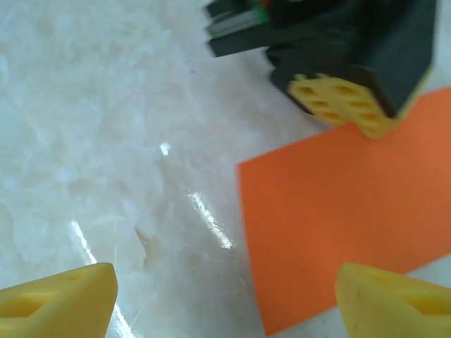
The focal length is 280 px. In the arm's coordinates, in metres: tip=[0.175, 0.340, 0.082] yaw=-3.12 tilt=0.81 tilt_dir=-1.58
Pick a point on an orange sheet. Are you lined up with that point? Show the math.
Orange sheet: pixel (335, 197)
Spot straight below the gripper: (223, 276)
Offset right in the picture ~ 0.069 m
Offset up in the picture ~ 0.045 m
Picture right, in the arm's axes = (cos(yaw), sin(yaw)) = (cos(-3.12), sin(-3.12)) = (-1.000, -0.022)
Picture up, in the arm's axes = (-sin(yaw), cos(yaw)) = (0.022, -1.000)
Move = offset right * picture right + offset up * picture up = 0.069 * (-1.000, -0.022) + 0.045 * (0.022, -1.000) = (-0.068, -0.047) m
Goal = tip + move = (0.175, 0.340) + (-0.068, -0.047) = (0.107, 0.293) m
Distance to move = sqrt((-0.068)**2 + (-0.047)**2) = 0.083 m
Lined up (within 0.02 m)? 0.083 >= 0.02, so no
